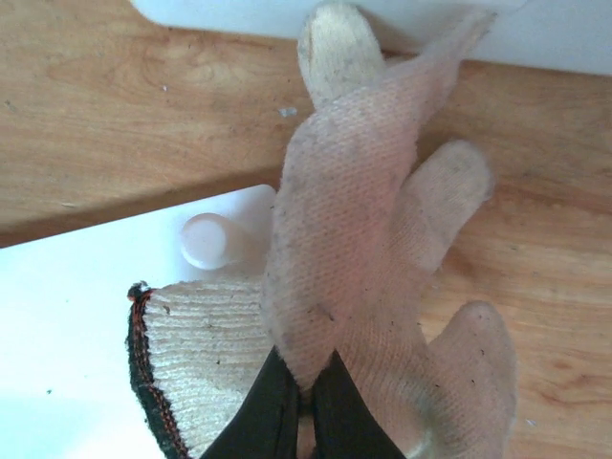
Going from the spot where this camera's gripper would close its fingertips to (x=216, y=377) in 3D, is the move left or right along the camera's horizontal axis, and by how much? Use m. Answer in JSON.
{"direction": "left", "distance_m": 0.025}

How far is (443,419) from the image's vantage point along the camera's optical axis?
0.323ft

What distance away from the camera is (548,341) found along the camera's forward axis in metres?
0.165

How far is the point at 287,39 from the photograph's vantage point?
164 millimetres

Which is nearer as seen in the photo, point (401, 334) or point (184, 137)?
point (401, 334)

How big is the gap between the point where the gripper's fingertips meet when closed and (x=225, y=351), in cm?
2.5

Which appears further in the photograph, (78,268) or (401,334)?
(78,268)

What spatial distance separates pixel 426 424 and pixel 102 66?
18.4 cm

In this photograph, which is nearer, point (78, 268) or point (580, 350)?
point (78, 268)

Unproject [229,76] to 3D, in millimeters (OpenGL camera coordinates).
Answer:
(-33, 67, -163)

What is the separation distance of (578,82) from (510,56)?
40 millimetres

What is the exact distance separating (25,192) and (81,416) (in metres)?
0.095

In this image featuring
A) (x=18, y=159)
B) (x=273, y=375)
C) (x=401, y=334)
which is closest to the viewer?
(x=273, y=375)

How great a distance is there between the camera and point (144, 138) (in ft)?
0.526

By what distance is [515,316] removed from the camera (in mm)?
164

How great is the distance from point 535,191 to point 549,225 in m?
0.016

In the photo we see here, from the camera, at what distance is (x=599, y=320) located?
16.6 cm

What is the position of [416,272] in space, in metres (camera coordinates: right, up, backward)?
(0.038, -0.015, -0.125)

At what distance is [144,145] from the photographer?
16.0cm

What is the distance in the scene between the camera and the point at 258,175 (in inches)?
6.37

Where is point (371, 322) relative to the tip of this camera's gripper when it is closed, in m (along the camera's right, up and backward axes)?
(0.019, 0.005, -0.014)

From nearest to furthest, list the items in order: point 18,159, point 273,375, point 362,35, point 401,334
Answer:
1. point 273,375
2. point 401,334
3. point 362,35
4. point 18,159

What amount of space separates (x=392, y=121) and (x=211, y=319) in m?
0.075

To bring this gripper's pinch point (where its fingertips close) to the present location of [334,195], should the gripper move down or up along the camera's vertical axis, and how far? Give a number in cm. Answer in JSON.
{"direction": "up", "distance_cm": 4.0}

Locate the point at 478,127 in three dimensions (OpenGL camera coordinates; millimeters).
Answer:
(80, 45, -168)

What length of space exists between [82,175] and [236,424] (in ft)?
0.465

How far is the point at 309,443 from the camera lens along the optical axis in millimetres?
72
